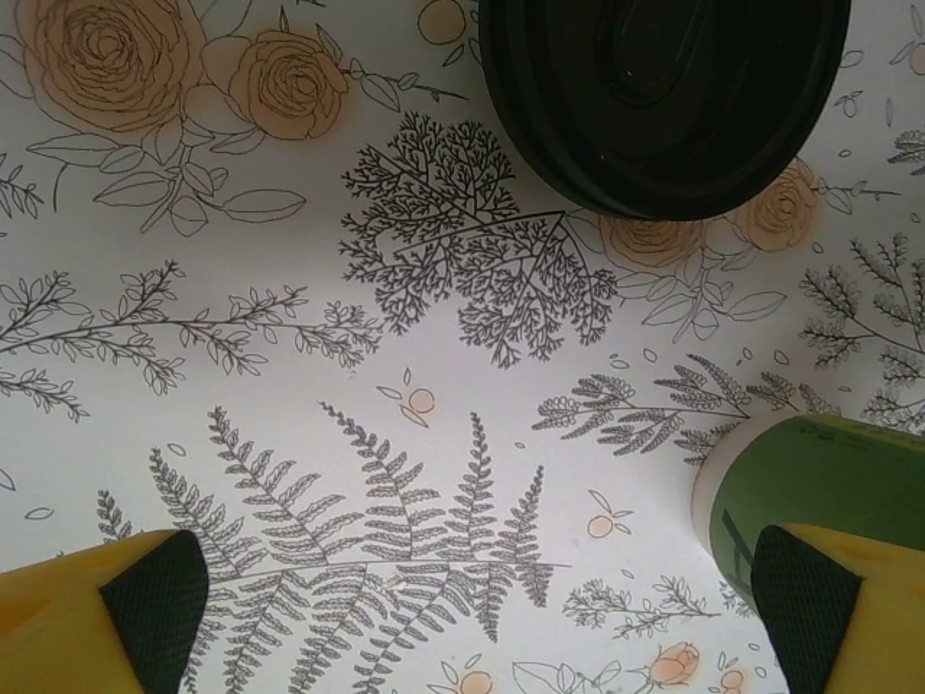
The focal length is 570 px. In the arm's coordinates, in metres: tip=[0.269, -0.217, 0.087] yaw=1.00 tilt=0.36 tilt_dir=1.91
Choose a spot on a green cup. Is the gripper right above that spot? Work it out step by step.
Green cup: pixel (827, 470)
Going straight down, the gripper lands at: (418, 425)
Gap right in the image ~ 0.102 m
Gap up in the image ~ -0.008 m
Image right, in the arm's axes = (cos(yaw), sin(yaw)) = (cos(1.00), sin(1.00)) = (0.540, 0.841)
Image up, in the arm's axes = (-sin(yaw), cos(yaw)) = (-0.841, 0.540)
Move = gap right * image right + gap up * image up = 0.102 * (0.540, 0.841) + (-0.008) * (-0.841, 0.540) = (0.062, 0.081) m
New position = tip + move = (0.269, -0.217) + (0.062, 0.081) = (0.331, -0.136) m
Length of the move = sqrt(0.062**2 + 0.081**2) = 0.102 m
Lined up (within 0.02 m)? 0.102 >= 0.02, so no
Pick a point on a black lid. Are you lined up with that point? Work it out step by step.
Black lid: pixel (656, 109)
Going straight down, the gripper lands at: (418, 425)
Gap right in the image ~ 0.061 m
Gap up in the image ~ 0.084 m
Image right, in the arm's axes = (cos(yaw), sin(yaw)) = (cos(1.00), sin(1.00)) = (0.540, 0.841)
Image up, in the arm's axes = (-sin(yaw), cos(yaw)) = (-0.841, 0.540)
Move = gap right * image right + gap up * image up = 0.061 * (0.540, 0.841) + 0.084 * (-0.841, 0.540) = (-0.038, 0.097) m
New position = tip + move = (0.269, -0.217) + (-0.038, 0.097) = (0.231, -0.120) m
Length of the move = sqrt((-0.038)**2 + 0.097**2) = 0.104 m
Lined up (within 0.02 m)? 0.104 >= 0.02, so no
